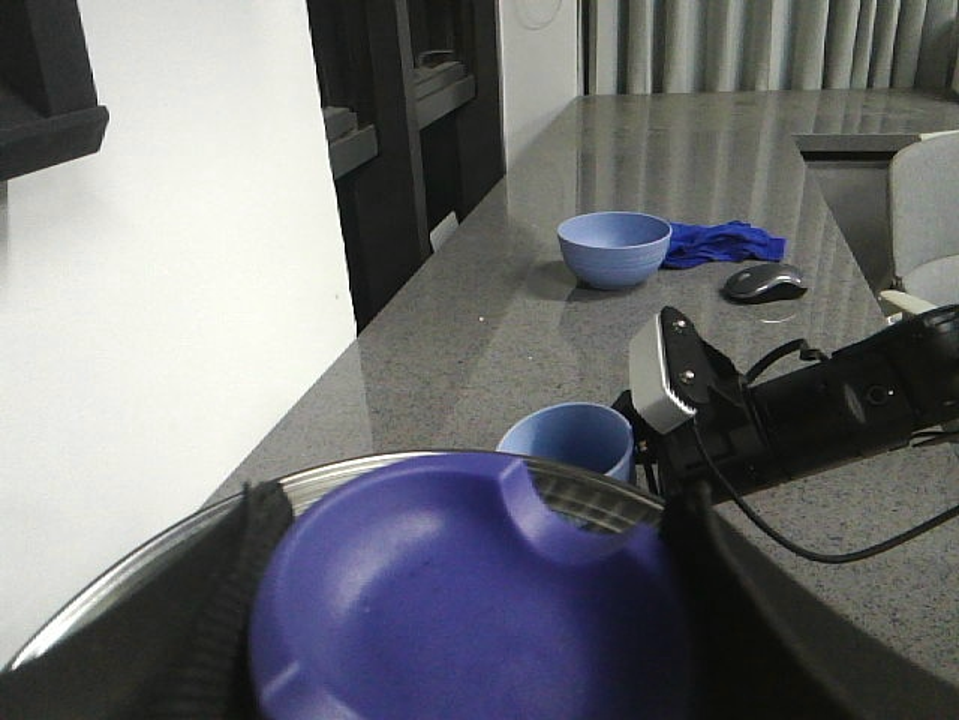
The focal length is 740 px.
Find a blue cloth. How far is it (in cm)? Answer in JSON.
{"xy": [727, 242], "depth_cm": 101.0}
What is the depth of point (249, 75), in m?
0.607
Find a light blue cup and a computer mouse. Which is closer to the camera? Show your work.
Light blue cup: at (562, 441), depth: about 48.4 cm
Computer mouse: at (763, 279), depth: about 87.6 cm
Compare the depths: 48.4 < 87.6
Closer: light blue cup
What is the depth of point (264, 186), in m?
0.644
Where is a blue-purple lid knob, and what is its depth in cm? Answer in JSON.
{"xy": [451, 587], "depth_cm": 9.2}
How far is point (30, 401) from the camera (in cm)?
42.6
